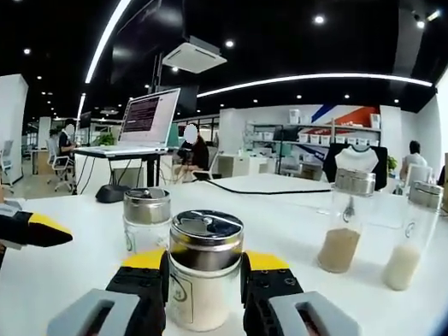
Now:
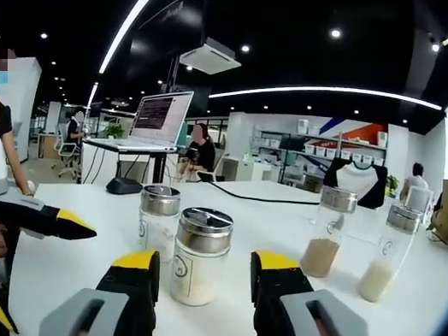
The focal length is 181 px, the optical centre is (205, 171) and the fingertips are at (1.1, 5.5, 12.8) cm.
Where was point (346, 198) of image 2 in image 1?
[364, 179]
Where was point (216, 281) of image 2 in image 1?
[226, 302]
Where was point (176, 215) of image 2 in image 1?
[167, 221]
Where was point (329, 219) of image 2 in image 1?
[344, 206]
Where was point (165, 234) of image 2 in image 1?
[158, 245]
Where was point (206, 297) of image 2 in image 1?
[214, 322]
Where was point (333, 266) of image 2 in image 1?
[354, 257]
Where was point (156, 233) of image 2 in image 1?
[147, 245]
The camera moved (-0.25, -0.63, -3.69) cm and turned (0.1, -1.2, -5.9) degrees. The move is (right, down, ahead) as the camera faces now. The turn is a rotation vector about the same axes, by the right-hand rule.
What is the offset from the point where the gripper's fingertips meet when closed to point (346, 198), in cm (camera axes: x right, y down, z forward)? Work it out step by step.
Same point in image 1: (364, 179)
Lens distortion: too large to triangulate
Estimated depth ≈ 16.7 cm
Right of the camera ≈ 17.1 cm
Down from the camera ≈ 3.3 cm
From the fingertips = (right, down, depth) - fingertips = (17.1, 3.3, 16.7) - (1.1, 5.5, 12.8) = (16.0, -2.2, 3.9) cm
Between the fingers? no
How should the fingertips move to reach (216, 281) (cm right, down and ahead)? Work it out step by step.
Same point in image 1: (226, 302)
Lens distortion: too large to triangulate
Estimated depth ≈ 13.4 cm
Right of the camera ≈ 1.0 cm
Down from the camera ≈ 9.5 cm
From the fingertips = (right, down, depth) - fingertips = (1.0, 9.5, 13.4) - (1.1, 5.5, 12.8) = (-0.1, 4.0, 0.6) cm
Between the fingers? no
